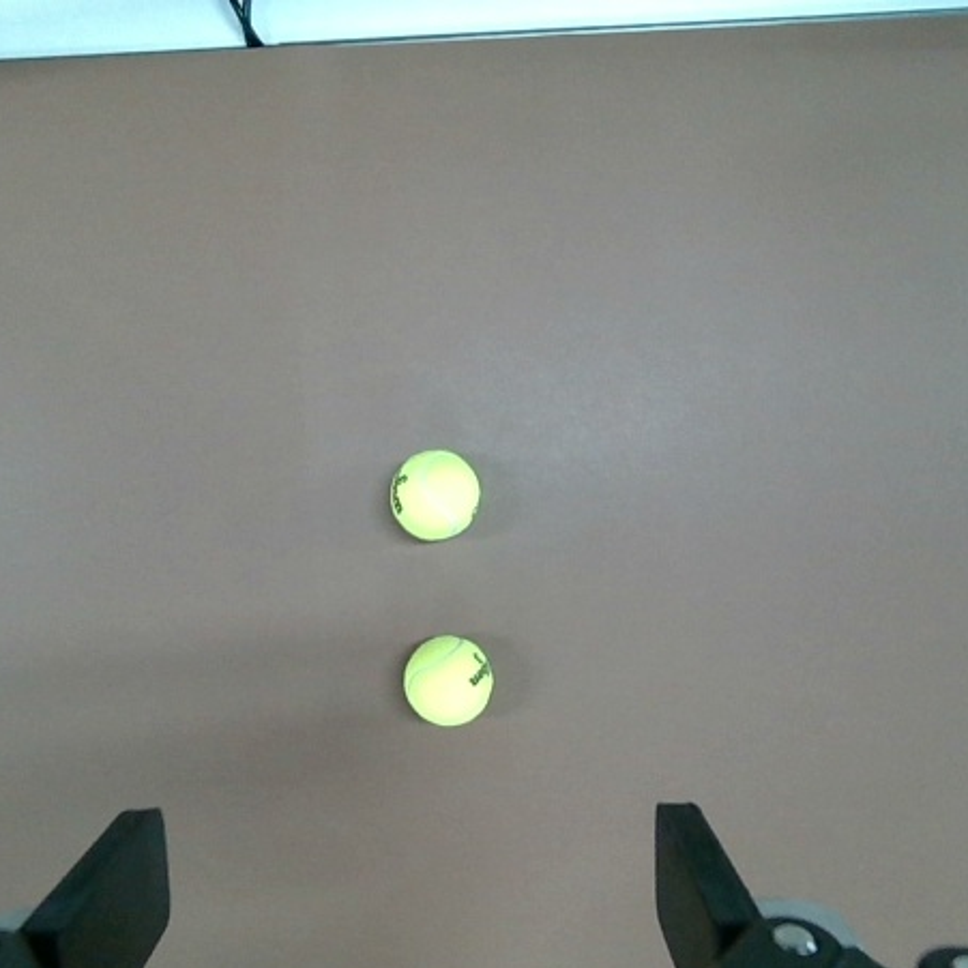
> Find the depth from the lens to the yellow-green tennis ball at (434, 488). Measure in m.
0.608 m.
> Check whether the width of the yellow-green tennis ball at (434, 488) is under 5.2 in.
Yes.
